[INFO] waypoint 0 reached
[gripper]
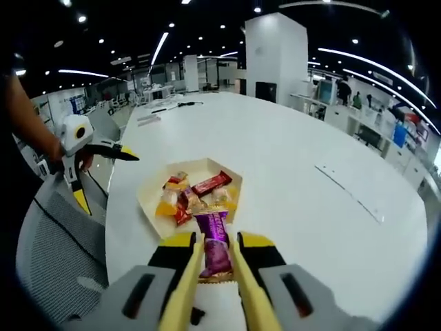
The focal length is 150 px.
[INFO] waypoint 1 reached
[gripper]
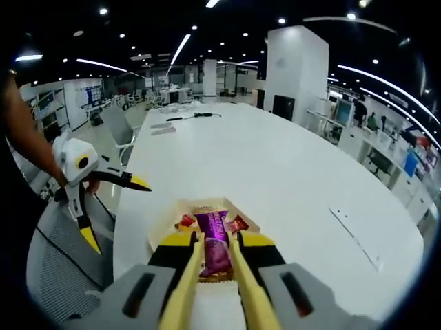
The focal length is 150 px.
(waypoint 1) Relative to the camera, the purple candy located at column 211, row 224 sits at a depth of 5.5 inches.
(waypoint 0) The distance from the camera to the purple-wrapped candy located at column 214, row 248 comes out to 4.5 inches.
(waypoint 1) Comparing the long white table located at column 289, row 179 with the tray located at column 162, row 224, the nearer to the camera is the tray.
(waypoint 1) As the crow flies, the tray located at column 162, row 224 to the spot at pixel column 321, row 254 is 14.3 inches.
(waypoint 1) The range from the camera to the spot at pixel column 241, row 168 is 19.5 inches.
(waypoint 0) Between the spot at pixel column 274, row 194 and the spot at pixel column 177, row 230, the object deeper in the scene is the spot at pixel column 274, row 194.
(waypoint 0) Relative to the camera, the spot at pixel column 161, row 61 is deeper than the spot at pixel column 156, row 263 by 181.8 inches.
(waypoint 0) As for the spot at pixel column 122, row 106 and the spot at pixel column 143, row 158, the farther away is the spot at pixel column 122, row 106.
